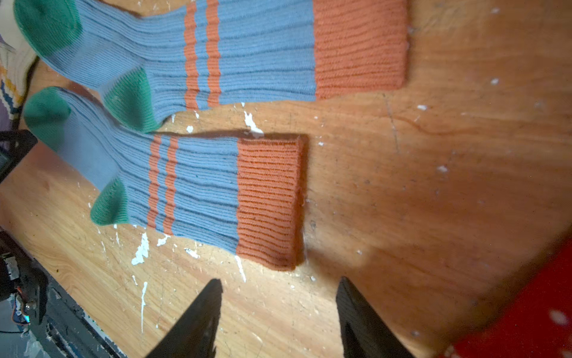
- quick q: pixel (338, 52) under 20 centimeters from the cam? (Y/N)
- Y
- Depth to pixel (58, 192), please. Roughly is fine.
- The camera's distance to pixel (58, 192) comes out to 25 centimeters.
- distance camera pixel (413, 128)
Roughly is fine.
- In this image, the depth of pixel (413, 128) is roughly 9 centimeters.
